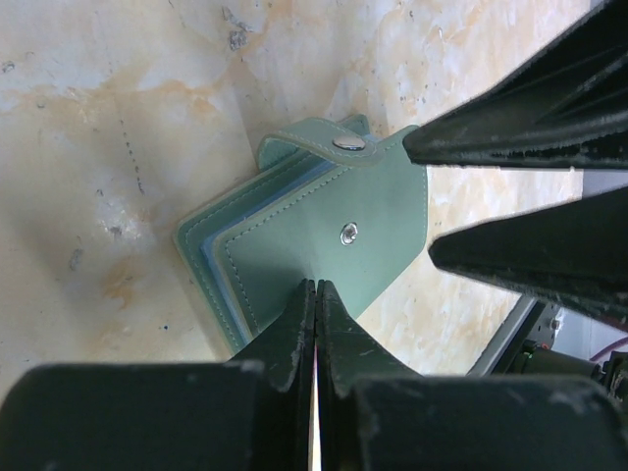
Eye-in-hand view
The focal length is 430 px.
How far are point (519, 351) and point (258, 169) from each other?
Options: 705mm | 486mm | 231mm | 335mm
=> 335mm
What's the range from the camera to point (258, 169)?
Options: 80mm | 585mm | 156mm | 302mm
=> 156mm
In this picture, how far from the camera is point (519, 351)?
Options: 1681mm | 383mm | 803mm
=> 383mm
From the camera, how far is point (451, 282)?
Options: 133mm | 286mm
=> 286mm
